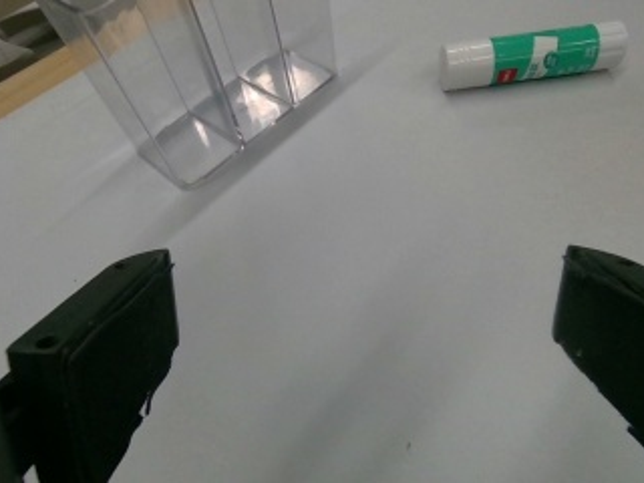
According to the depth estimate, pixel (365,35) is thirty-one centimetres from the camera.
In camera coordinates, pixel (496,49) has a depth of twenty-four centimetres.
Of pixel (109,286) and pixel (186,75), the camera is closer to pixel (109,286).
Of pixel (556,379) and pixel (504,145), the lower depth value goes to pixel (556,379).
